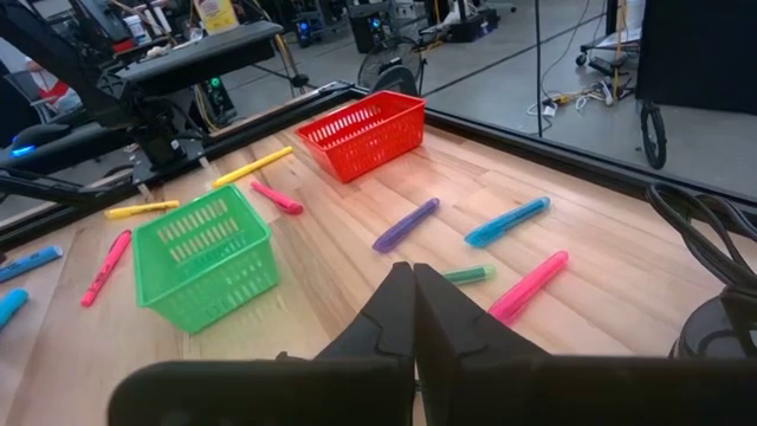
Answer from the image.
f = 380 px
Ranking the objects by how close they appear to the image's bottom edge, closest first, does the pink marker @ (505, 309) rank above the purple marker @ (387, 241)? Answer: Yes
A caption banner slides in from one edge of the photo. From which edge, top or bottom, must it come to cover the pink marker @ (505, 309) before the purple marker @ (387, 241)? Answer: Bottom
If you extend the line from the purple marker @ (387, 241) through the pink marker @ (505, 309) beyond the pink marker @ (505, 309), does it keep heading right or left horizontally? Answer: Right
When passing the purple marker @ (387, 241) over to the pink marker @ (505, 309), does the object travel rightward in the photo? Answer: Yes
